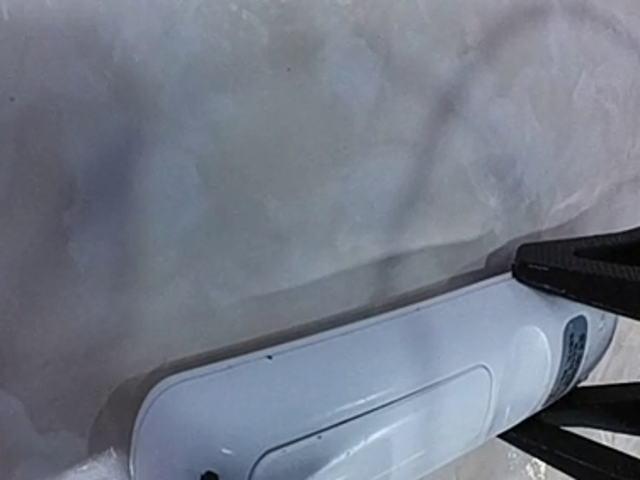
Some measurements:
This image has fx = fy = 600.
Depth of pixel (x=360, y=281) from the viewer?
The depth is 13.3 centimetres.
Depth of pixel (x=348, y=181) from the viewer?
The depth is 12.6 centimetres.
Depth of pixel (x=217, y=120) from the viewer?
The depth is 10.6 centimetres.
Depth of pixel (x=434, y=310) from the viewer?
The depth is 13.1 centimetres.
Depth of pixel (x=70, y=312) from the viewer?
The depth is 9.8 centimetres.
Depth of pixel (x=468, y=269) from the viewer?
The depth is 15.4 centimetres.
